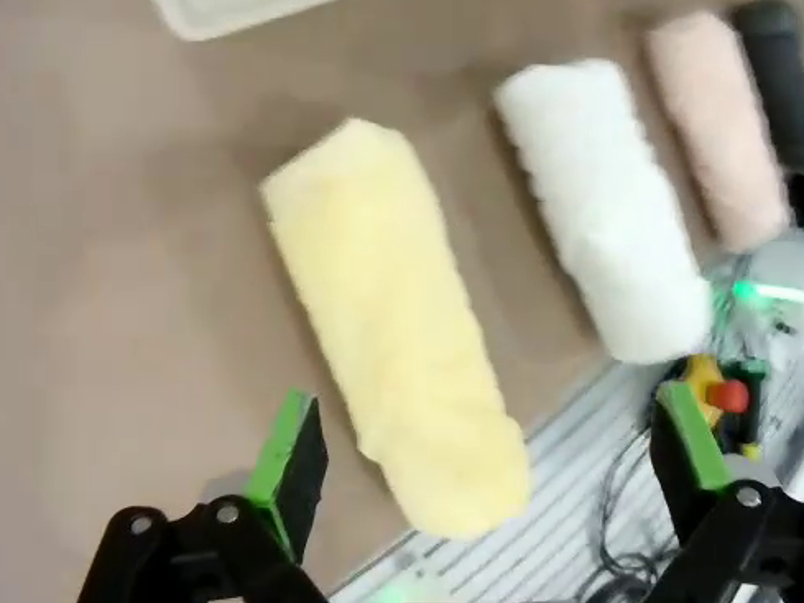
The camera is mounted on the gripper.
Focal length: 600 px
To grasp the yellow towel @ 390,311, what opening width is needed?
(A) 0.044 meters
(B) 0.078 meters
B
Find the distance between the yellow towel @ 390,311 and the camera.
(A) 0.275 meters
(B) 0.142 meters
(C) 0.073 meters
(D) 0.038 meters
A
